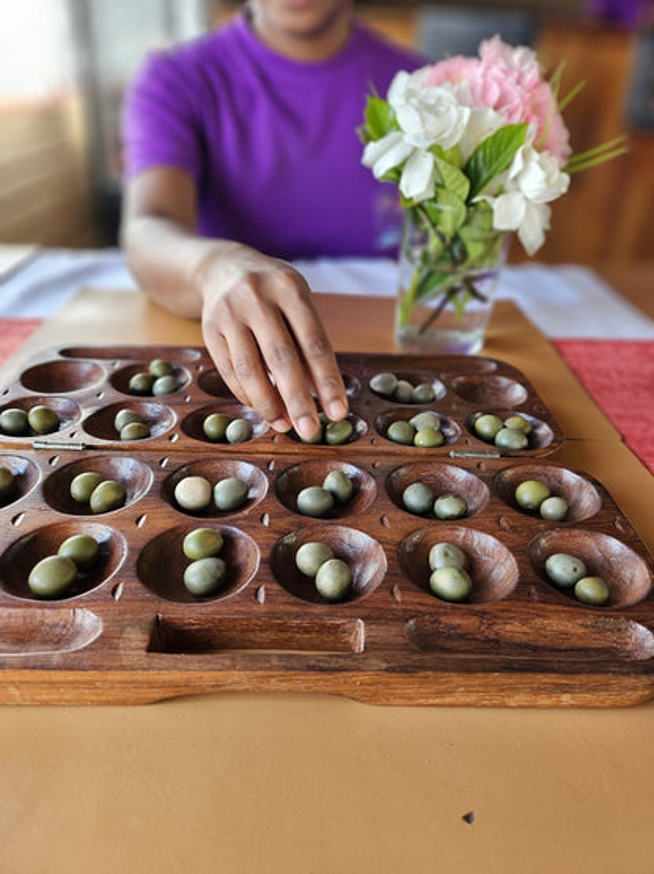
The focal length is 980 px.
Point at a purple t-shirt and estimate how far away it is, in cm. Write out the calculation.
Location: (271, 140)
Edge pixels: (139, 77), (396, 197)
Size in the image = sqrt((396 - 139)**2 + (197 - 77)**2) = 284 px
Actual size ~ 36.4 cm
Depth = focal length * actual size / size in the image = 980 * 36.4 / 284 = 125.6 cm
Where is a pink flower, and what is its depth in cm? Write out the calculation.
Location: (508, 90)
Edge pixels: (455, 55), (568, 134)
Size in the image = sqrt((568 - 455)**2 + (134 - 55)**2) = 138 px
Actual size ~ 11.1 cm
Depth = focal length * actual size / size in the image = 980 * 11.1 / 138 = 78.8 cm
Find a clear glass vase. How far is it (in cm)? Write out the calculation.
Location: (447, 283)
Edge pixels: (431, 352), (472, 208)
Size in the image = sqrt((472 - 431)**2 + (352 - 208)**2) = 150 px
Actual size ~ 13.9 cm
Depth = focal length * actual size / size in the image = 980 * 13.9 / 150 = 90.8 cm
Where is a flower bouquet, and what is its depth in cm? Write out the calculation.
Location: (469, 181)
Edge pixels: (431, 348), (500, 40)
Size in the image = sqrt((500 - 431)**2 + (348 - 40)**2) = 316 px
Actual size ~ 25.8 cm
Depth = focal length * actual size / size in the image = 980 * 25.8 / 316 = 80.0 cm
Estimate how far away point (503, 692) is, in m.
0.60
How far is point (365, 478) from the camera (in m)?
0.73
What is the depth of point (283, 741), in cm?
58.1
